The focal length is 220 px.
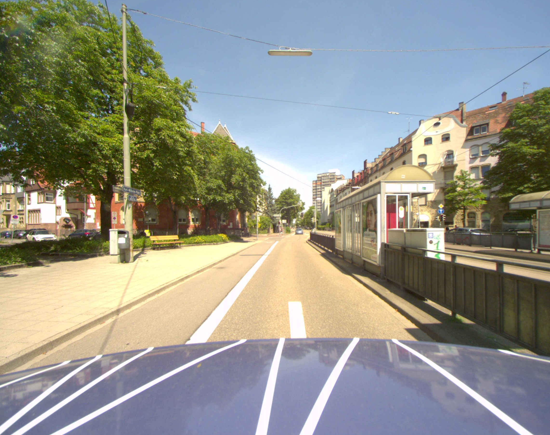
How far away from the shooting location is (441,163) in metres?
36.1

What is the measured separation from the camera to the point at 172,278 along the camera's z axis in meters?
7.01

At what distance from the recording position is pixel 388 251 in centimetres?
516

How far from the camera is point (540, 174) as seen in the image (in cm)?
1789

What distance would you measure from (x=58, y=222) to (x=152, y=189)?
128ft

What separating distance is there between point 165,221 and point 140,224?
3402mm

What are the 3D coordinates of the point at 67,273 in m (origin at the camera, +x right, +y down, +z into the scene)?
(-6.71, 1.84, 7.27)

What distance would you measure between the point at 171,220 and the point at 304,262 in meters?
30.1

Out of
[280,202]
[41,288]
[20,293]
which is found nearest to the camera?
[20,293]

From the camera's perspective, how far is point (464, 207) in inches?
1240

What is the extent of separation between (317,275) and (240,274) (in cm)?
269

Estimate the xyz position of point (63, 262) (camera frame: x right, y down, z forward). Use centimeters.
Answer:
(-907, 194, 969)

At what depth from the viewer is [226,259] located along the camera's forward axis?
446 inches

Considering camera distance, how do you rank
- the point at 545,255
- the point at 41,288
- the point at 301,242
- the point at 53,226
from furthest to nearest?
the point at 53,226 > the point at 301,242 > the point at 545,255 > the point at 41,288

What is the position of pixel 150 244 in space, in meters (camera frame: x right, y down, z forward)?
(-7.56, 1.66, 13.59)

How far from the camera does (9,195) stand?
1863 inches

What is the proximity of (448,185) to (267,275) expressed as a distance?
4024cm

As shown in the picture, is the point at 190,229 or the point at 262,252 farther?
the point at 190,229

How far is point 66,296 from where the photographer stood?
5.14 m

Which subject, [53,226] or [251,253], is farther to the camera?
[53,226]

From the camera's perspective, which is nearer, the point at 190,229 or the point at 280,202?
the point at 190,229

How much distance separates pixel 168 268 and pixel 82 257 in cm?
472

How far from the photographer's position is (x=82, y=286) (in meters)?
5.91
